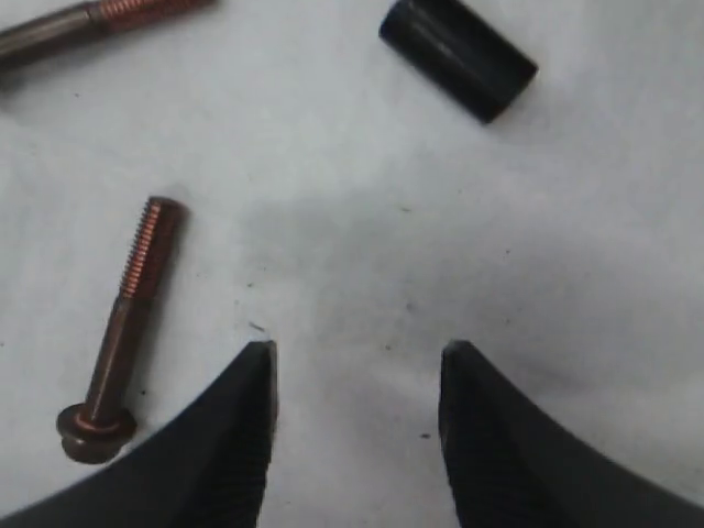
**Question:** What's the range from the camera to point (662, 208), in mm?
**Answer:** Approx. 139 mm.

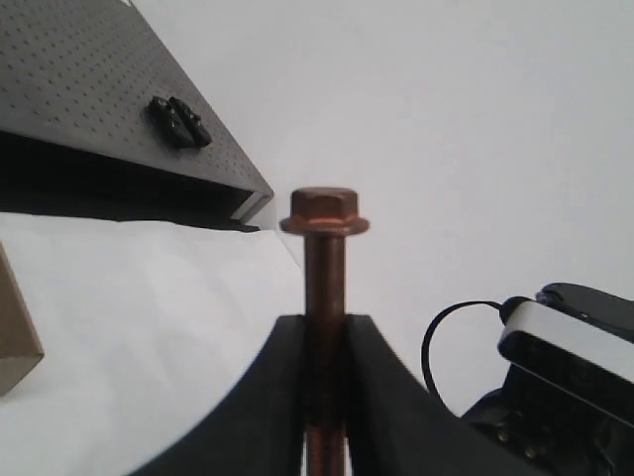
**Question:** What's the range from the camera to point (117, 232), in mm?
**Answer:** Approx. 576 mm.

